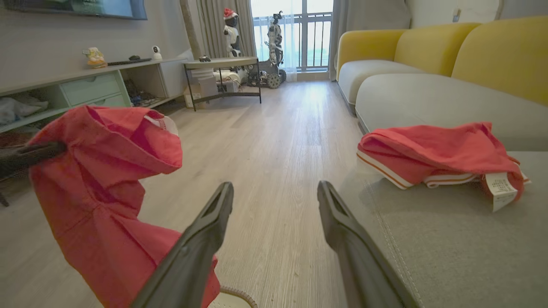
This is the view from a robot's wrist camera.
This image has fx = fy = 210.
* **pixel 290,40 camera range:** 334.6 centimeters
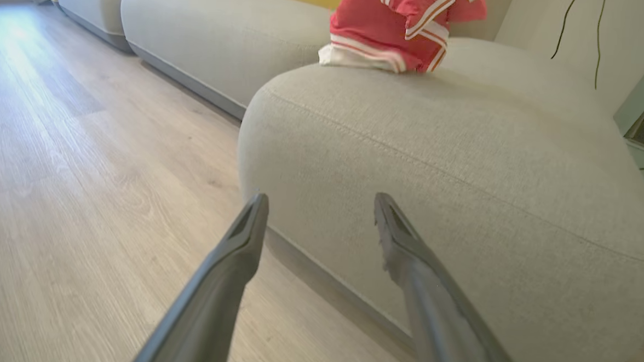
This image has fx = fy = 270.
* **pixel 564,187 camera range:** 25.2 centimeters
